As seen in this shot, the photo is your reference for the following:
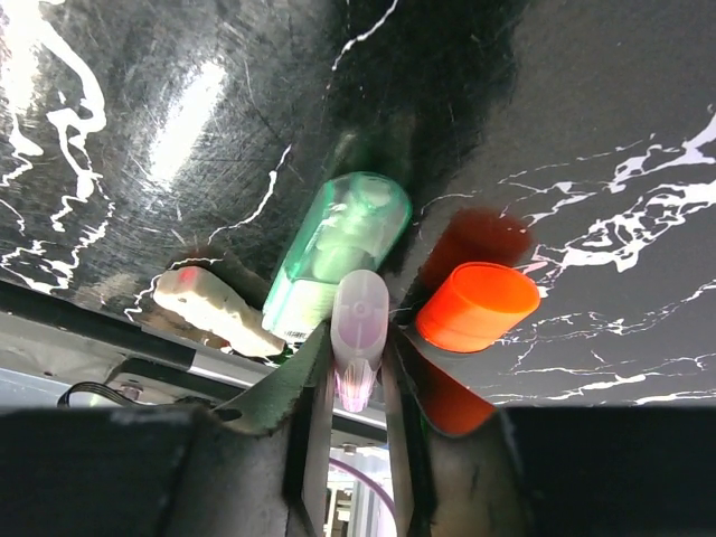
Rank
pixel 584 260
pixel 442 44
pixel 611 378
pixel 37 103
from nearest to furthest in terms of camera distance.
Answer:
pixel 442 44 < pixel 37 103 < pixel 584 260 < pixel 611 378

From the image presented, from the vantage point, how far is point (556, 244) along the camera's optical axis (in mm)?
117

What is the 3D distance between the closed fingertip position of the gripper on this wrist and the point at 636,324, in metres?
0.10

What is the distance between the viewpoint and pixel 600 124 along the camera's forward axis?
0.274 feet

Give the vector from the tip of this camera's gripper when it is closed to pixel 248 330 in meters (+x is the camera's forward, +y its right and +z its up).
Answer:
(0.017, -0.041, -0.002)

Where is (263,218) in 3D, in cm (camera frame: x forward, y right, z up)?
(12.2, -2.8, 1.5)

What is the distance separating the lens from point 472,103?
0.271ft

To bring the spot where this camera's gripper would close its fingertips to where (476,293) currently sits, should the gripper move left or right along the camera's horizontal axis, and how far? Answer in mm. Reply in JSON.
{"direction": "right", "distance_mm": 32}

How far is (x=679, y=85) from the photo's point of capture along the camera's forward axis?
75mm

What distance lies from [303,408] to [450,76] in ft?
0.22

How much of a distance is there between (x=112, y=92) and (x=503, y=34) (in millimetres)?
78

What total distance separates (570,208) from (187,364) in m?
0.22

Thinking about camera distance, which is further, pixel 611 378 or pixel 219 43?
pixel 611 378

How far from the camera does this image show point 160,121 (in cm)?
9.6

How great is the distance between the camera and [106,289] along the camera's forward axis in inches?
6.93

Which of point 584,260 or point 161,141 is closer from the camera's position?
point 161,141

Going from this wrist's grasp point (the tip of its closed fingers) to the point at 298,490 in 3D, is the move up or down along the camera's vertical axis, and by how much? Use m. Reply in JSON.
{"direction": "down", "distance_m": 0.019}

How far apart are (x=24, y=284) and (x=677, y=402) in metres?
0.30

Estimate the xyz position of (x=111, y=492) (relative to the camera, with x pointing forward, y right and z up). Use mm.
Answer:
(30, -17, -15)

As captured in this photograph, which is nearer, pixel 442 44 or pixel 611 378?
pixel 442 44

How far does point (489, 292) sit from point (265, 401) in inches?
2.59

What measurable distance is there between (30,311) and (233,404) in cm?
19.3

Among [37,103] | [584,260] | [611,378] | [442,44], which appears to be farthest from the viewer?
[611,378]

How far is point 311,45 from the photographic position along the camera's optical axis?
0.251 feet

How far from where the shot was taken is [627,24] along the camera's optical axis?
2.65 inches

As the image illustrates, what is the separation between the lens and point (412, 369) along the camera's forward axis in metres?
0.10

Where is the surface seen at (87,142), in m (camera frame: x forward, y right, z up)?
(0.104, -0.066, 0.031)
